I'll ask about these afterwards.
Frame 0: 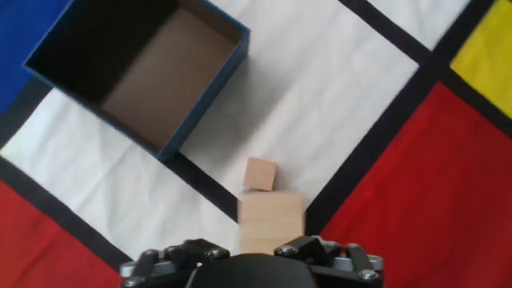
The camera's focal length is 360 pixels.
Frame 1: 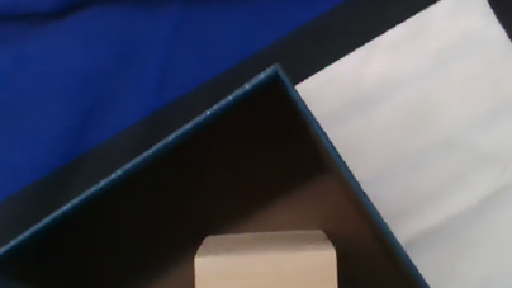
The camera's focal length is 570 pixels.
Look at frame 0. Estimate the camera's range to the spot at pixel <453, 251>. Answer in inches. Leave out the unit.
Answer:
15.9
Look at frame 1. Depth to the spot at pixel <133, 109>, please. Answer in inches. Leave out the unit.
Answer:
11.8
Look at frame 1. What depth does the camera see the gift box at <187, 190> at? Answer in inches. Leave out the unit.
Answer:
11.8
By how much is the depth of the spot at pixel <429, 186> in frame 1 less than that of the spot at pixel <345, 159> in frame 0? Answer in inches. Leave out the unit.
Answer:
4.0
